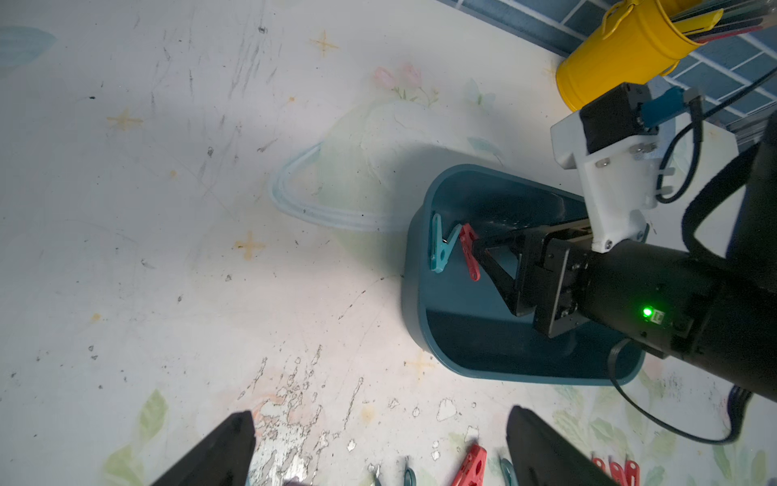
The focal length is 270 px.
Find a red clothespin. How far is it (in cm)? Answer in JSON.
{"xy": [468, 235], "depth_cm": 28.4}
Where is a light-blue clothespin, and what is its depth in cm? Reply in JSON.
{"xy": [441, 247], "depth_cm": 26.1}
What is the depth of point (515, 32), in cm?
40.7
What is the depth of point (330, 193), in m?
0.263
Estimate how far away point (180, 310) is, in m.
0.212
